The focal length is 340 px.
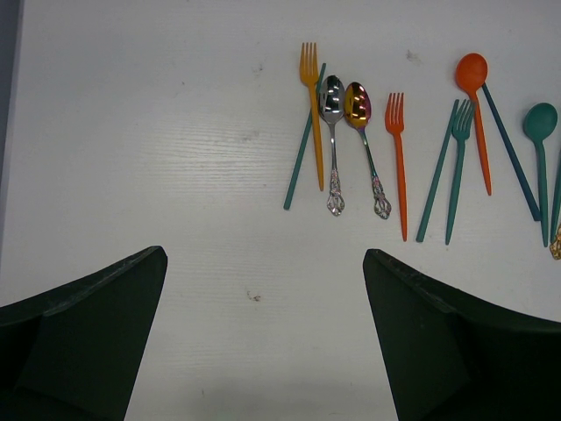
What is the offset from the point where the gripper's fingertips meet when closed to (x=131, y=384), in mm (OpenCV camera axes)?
(-45, 42, -32)

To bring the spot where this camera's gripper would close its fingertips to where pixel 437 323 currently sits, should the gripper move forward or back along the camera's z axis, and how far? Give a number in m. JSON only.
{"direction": "back", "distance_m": 0.067}

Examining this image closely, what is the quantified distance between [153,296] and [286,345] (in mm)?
276

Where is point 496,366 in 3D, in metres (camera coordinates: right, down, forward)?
(0.039, 0.027, 0.061)

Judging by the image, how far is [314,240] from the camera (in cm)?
39.6

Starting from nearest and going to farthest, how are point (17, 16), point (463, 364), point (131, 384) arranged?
point (463, 364) → point (131, 384) → point (17, 16)

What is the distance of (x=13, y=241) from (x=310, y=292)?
1.107 ft

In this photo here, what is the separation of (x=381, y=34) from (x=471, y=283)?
325mm

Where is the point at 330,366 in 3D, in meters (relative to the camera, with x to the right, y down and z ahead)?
(0.061, 0.168, 0.382)

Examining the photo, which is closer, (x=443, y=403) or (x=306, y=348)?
(x=443, y=403)

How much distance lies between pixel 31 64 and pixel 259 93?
270 mm

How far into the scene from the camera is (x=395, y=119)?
0.415 meters

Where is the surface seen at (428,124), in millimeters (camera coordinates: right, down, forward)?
(187, -114, 420)

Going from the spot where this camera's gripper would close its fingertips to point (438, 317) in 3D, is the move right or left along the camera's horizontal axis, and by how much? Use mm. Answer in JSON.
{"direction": "right", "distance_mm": 44}

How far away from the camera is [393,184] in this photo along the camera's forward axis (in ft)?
1.341

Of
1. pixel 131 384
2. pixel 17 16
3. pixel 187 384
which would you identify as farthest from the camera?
pixel 17 16

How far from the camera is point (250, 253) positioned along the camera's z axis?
15.38 inches

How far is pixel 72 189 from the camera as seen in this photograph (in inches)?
15.23

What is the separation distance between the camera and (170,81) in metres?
0.407

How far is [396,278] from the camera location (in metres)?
0.110

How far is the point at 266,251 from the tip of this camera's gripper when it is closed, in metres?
0.244

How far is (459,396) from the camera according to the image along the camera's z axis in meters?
0.073

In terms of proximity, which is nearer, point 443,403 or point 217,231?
point 443,403

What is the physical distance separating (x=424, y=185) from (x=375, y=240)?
0.300 ft

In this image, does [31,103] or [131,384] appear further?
[31,103]

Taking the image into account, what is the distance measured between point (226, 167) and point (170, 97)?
107mm

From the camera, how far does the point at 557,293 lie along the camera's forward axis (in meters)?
0.406
